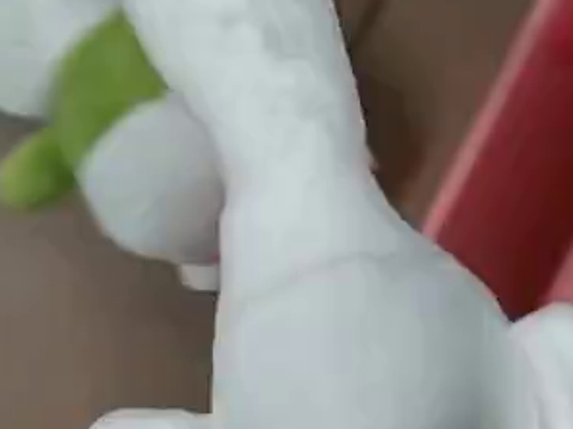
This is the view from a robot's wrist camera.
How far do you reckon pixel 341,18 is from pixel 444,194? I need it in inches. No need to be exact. ~6 in.
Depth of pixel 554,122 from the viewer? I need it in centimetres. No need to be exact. ~35 cm.
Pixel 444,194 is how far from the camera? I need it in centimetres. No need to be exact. ~28 cm.
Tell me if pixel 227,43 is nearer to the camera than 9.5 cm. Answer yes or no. No.
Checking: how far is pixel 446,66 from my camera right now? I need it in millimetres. ~378 mm.
